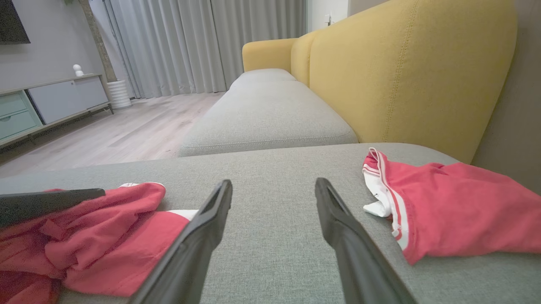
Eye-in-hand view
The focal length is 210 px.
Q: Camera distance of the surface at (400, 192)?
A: 24.2 centimeters
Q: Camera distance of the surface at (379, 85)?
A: 54.5 centimeters
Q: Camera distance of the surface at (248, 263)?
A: 19.7 centimeters
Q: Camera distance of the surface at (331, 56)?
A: 96.0 centimeters
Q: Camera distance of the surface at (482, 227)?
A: 19.0 centimeters
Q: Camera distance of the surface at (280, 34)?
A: 330.7 centimeters
